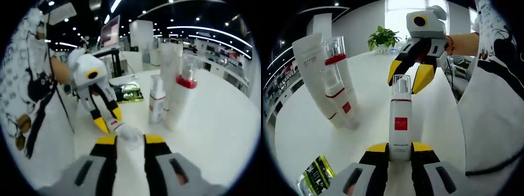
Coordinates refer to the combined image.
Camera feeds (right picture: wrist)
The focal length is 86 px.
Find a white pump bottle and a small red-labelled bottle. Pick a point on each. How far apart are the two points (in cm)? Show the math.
White pump bottle: pixel (400, 118), depth ≈ 10.6 cm
Small red-labelled bottle: pixel (345, 109), depth ≈ 11.7 cm
Offset across the image ≈ 8.4 cm
Depth offset = 11.7 - 10.6 = 1.1 cm
Straight-line distance = sqrt(offset across the image^2 + depth offset^2) = sqrt(8.4^2 + 1.1^2) = 8.5 cm
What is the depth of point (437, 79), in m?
0.311
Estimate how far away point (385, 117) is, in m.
0.173
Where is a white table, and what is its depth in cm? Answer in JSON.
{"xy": [373, 90], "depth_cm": 25.4}
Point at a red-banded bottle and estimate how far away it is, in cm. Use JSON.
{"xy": [337, 59], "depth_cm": 10.7}
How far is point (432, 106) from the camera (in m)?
0.194
